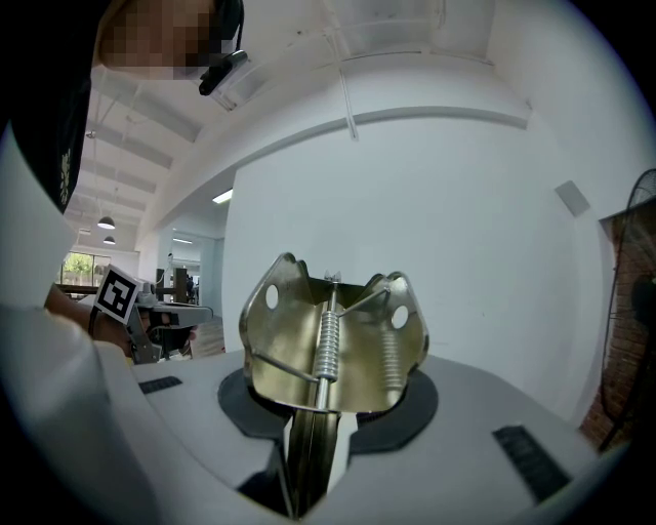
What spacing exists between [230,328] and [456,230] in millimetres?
1483

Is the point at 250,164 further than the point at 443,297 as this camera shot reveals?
Yes

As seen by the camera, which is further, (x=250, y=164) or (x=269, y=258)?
(x=250, y=164)

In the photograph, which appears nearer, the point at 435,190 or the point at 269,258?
the point at 435,190

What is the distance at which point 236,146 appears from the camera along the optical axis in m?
1.143

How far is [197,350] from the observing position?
1902 millimetres

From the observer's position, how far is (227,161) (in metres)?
1.148

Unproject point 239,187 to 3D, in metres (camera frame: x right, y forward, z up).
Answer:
(-0.747, 1.089, 0.611)

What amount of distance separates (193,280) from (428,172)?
6944 mm

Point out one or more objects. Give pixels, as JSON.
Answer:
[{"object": "clip", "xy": [333, 329]}]

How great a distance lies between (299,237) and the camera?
818 millimetres

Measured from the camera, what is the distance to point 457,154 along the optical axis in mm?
556

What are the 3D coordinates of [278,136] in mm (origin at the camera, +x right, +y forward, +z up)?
(-384, 926, 921)

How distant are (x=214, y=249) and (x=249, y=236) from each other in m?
4.385

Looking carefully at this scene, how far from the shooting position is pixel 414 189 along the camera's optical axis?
2.062 ft

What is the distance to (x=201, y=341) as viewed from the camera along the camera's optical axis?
2.227 m

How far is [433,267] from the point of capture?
0.573m

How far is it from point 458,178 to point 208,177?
81.26 inches
